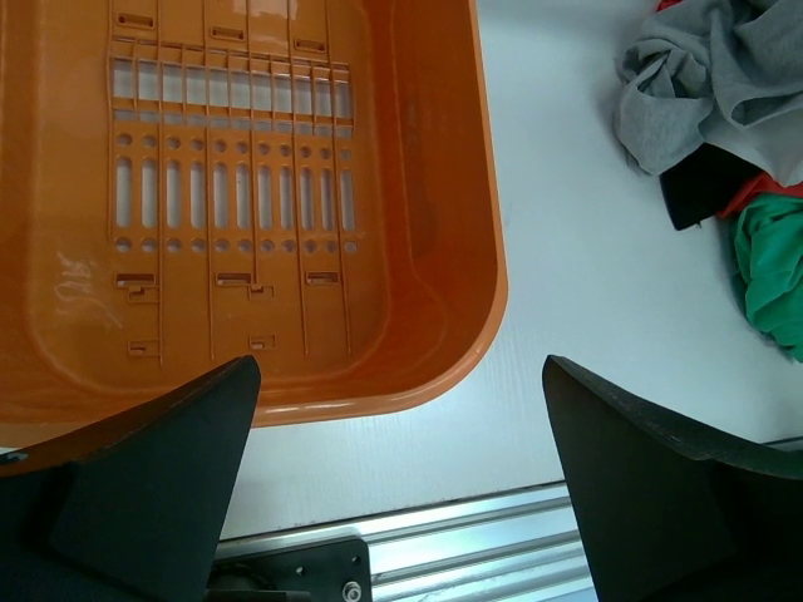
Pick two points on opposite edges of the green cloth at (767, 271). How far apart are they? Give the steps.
True size: about 15.3 cm
Endpoints: (767, 193), (767, 335)
Size in pixels = 335 - 193 = 142 px
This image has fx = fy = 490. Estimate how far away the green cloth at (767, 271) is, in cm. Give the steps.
Distance = focal length * true size / size in pixels = 490 * 15.3 / 142 = 52.8 cm
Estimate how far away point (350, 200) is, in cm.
39.3
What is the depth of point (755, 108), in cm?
42.7
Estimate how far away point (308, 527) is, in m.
0.361
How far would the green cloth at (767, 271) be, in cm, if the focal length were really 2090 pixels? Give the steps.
Distance = focal length * true size / size in pixels = 2090 * 15.3 / 142 = 225.2 cm
